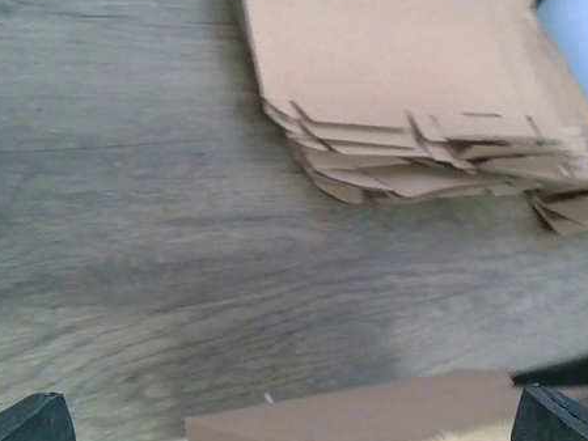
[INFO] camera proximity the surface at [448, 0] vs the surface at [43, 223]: The surface at [43, 223]
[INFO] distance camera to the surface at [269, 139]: 47.0 centimetres
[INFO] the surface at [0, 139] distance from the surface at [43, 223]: 7.1 centimetres
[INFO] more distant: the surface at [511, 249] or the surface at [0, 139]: The surface at [511, 249]
